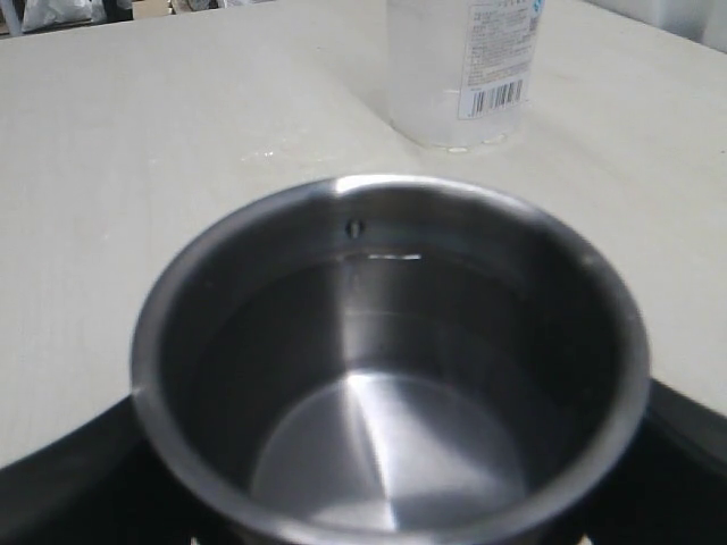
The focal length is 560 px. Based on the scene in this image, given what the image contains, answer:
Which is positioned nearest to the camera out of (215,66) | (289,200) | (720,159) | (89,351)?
(289,200)

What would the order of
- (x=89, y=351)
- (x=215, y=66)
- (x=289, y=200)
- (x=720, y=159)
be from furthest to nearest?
(x=215, y=66)
(x=720, y=159)
(x=89, y=351)
(x=289, y=200)

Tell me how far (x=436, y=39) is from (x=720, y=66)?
26.3 centimetres

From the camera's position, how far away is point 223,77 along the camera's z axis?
0.42 metres

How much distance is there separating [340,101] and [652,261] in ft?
0.74

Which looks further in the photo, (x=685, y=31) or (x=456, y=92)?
(x=685, y=31)

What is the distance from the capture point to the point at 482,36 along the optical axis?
28.1cm

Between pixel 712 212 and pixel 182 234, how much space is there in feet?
0.86

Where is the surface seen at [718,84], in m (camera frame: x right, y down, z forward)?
(0.248, -0.113, 0.393)

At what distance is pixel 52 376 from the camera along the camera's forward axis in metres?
0.22

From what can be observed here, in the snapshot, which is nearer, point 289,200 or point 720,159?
point 289,200

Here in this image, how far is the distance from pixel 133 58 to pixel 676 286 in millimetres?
425

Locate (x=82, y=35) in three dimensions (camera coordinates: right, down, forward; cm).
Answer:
(-25.3, -19.0, 51.0)

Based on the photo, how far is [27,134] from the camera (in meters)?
0.37

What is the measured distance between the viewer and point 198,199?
0.30 meters

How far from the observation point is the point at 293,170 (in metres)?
0.32

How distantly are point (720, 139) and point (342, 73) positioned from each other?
253 millimetres

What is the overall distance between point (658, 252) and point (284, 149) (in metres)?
0.21

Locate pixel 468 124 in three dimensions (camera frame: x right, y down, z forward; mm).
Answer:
(62, -71, 327)

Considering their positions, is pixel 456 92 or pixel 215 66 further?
pixel 215 66

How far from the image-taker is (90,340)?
0.23 metres

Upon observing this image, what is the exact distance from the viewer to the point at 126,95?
0.41 metres

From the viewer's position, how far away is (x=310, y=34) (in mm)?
487
